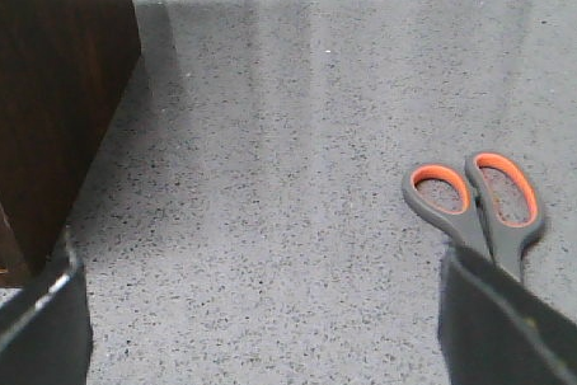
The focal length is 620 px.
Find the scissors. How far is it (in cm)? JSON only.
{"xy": [475, 225], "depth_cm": 34.8}
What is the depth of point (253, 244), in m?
0.358
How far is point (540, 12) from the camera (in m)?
0.554
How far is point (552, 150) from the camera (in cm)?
40.9
